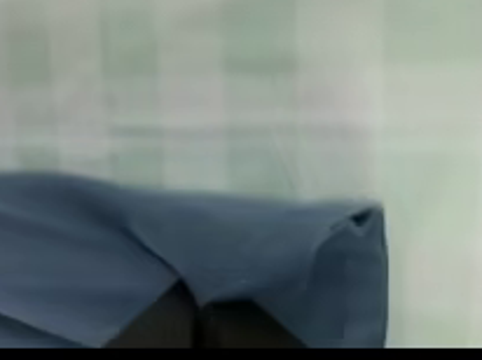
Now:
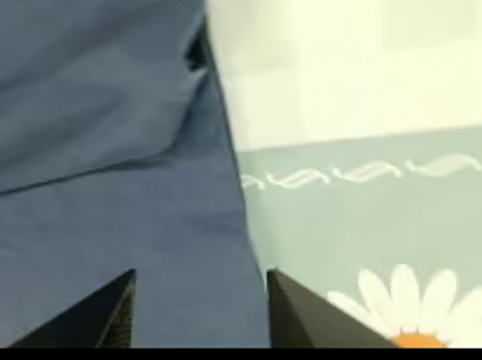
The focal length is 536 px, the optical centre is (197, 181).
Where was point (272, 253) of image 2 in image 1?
out of view
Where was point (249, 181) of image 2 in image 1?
out of view
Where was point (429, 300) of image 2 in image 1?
out of view
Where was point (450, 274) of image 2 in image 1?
out of view
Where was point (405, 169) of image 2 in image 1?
out of view
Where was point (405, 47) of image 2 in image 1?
out of view
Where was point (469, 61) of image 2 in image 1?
out of view
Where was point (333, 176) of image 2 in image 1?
out of view
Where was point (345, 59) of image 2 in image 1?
out of view
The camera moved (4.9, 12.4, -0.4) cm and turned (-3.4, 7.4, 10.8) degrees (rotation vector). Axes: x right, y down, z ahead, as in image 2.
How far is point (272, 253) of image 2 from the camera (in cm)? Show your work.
Same point in image 1: out of view, so can't triangulate
Depth by eye ≈ 31.5 cm
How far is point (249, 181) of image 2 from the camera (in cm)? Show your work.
Same point in image 1: out of view, so can't triangulate
Depth by eye ≈ 30.3 cm
